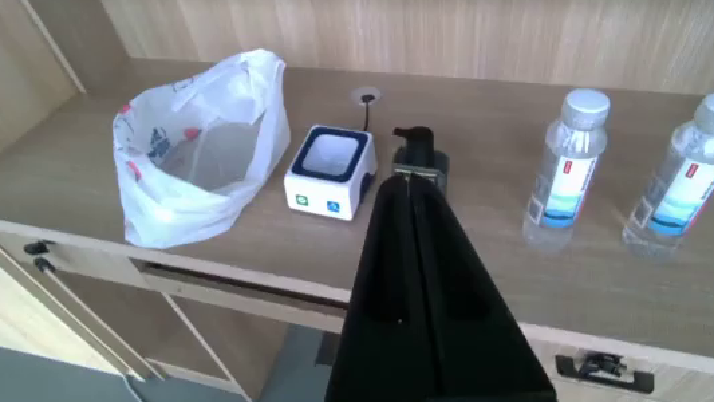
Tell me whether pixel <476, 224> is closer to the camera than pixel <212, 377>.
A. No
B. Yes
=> B.
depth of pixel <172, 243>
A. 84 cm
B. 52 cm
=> B.
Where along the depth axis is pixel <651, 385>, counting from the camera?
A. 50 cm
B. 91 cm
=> A.
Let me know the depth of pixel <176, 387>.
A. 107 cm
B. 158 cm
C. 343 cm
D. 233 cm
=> A.
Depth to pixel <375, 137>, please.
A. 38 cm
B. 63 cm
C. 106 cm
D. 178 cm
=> B.
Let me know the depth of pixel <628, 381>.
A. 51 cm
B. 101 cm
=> A.
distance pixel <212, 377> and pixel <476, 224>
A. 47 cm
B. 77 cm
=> B.
